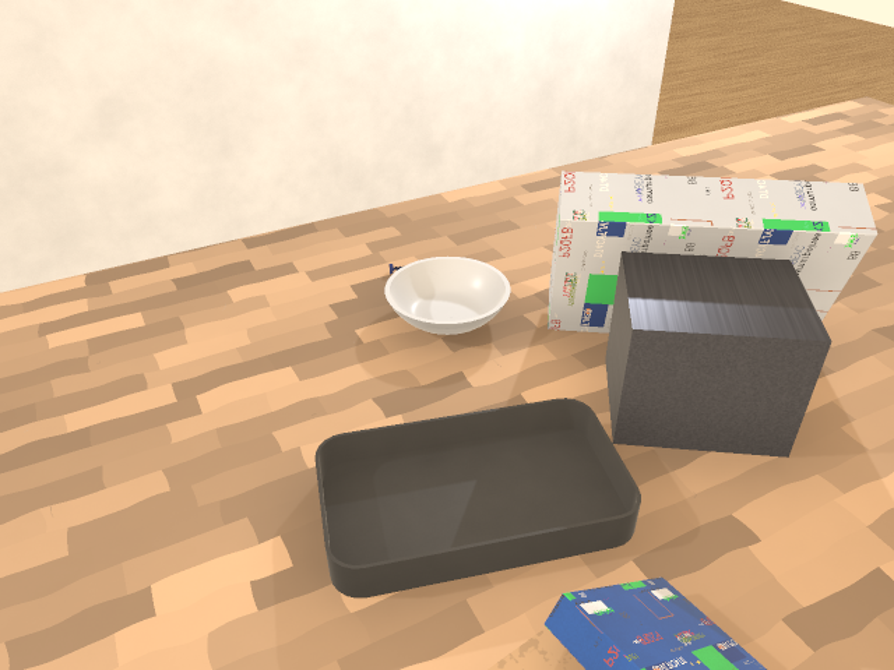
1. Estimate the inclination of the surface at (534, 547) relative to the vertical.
0°.
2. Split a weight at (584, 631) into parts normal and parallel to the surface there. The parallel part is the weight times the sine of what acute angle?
56°.
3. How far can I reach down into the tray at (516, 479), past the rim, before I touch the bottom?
1.8 centimetres.
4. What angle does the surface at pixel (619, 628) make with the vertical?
56°.
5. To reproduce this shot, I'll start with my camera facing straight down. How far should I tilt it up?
54°.
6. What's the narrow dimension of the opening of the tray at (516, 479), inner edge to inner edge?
7.7 centimetres.
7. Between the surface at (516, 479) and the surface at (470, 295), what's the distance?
16.2 centimetres.
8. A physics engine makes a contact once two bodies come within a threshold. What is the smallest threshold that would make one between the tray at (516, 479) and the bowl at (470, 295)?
7.5 centimetres.
